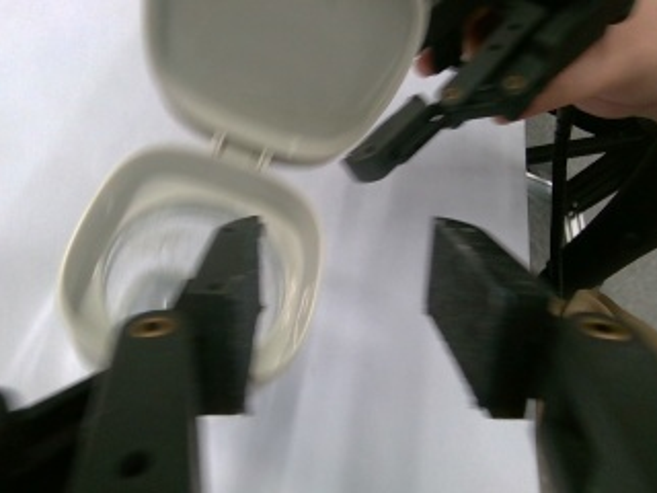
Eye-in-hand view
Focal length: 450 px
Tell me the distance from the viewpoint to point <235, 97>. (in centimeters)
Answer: about 14.8 centimeters
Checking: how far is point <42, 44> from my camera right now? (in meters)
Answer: about 0.255 meters
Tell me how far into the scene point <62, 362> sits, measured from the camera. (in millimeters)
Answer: about 192 millimeters
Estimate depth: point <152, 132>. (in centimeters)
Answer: about 25.8 centimeters
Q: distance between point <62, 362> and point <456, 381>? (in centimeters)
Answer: about 20.8 centimeters
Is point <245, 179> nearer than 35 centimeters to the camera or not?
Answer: yes
